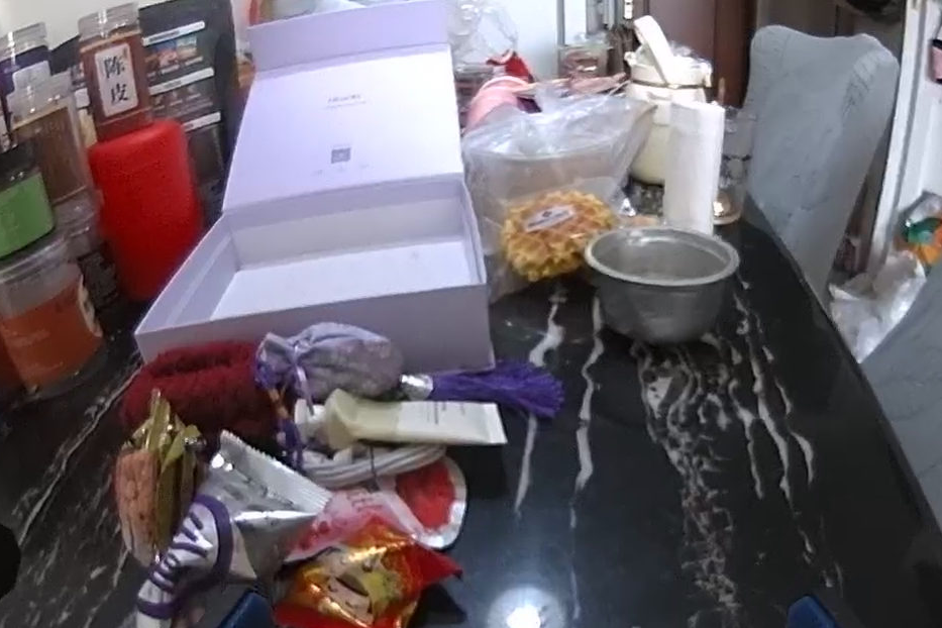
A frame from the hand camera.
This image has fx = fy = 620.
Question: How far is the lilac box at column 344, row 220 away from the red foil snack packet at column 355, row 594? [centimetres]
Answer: 39.0cm

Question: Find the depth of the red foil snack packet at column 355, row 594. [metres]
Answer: 0.218m

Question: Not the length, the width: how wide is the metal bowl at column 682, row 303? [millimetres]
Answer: 79mm

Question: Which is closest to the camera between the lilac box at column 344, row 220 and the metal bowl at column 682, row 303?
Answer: The metal bowl

